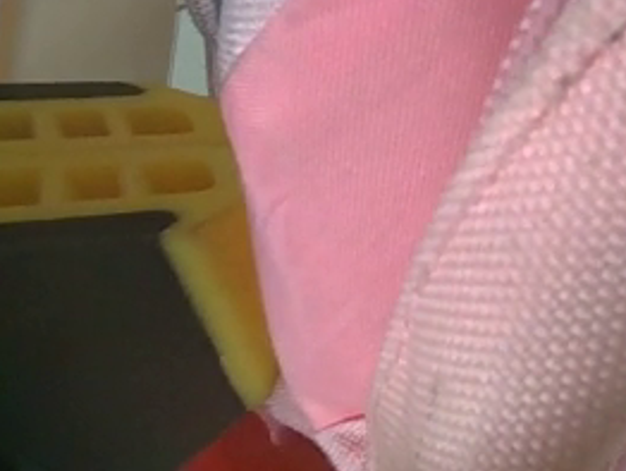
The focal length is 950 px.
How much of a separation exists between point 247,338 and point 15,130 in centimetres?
5.0

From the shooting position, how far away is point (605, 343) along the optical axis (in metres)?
0.063

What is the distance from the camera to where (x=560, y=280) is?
62 millimetres

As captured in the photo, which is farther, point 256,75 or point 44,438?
point 44,438

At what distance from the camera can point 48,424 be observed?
137mm

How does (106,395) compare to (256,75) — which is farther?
(106,395)

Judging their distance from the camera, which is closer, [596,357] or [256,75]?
[596,357]

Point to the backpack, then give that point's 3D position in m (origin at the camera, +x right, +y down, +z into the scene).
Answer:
(352, 104), at (0.004, -0.013, 0.091)

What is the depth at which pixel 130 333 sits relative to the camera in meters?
0.131

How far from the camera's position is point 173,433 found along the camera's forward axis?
143mm

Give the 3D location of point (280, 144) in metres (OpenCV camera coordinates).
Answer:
(-0.003, -0.009, 0.098)

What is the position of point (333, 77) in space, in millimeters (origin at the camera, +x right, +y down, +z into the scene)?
(2, -15, 91)

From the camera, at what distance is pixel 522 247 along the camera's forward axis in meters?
0.063

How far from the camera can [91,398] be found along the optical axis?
0.447 ft

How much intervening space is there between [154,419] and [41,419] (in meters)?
0.016

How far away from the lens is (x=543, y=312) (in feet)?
0.208

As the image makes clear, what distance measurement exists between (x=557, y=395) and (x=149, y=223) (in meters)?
0.073
